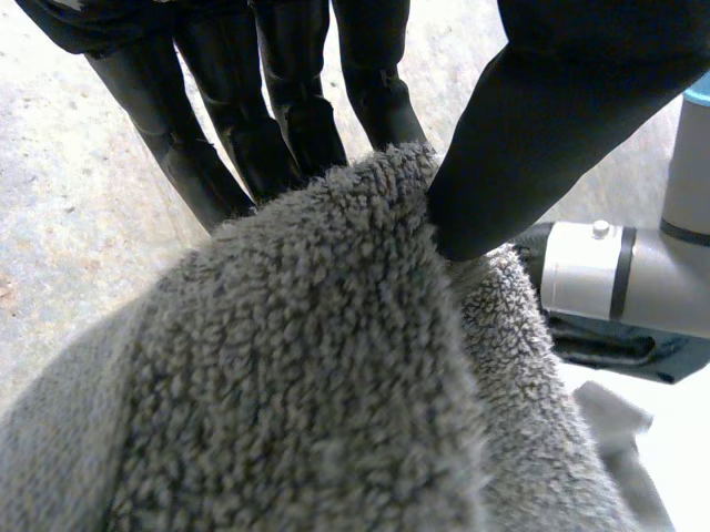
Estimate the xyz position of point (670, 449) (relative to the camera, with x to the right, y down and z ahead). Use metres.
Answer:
(0.348, 0.199, 0.477)

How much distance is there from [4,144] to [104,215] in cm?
15.1

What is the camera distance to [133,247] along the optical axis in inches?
26.32

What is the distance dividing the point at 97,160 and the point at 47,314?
0.237 meters

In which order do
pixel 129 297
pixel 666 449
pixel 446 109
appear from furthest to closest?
1. pixel 446 109
2. pixel 129 297
3. pixel 666 449

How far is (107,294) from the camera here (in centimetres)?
64.7

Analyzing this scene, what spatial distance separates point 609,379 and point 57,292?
79.6 cm

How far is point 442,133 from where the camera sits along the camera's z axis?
0.982 metres

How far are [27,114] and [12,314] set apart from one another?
0.282 meters

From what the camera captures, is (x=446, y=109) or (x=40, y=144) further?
(x=446, y=109)

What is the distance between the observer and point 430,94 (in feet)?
3.179

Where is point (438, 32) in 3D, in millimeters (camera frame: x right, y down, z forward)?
(188, -541, 985)

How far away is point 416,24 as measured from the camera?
0.955 m

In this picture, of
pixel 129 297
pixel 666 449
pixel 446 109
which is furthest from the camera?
pixel 446 109

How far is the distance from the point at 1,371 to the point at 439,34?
103.2cm

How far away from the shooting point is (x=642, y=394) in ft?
1.834

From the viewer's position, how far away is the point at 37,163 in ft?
2.012

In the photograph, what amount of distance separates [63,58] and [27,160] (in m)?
0.162

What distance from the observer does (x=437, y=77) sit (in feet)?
3.213

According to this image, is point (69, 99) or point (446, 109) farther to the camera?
point (446, 109)

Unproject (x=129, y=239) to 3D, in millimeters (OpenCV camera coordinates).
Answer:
(-349, -46, 667)

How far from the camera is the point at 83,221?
63.8cm

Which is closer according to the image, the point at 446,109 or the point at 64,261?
the point at 64,261
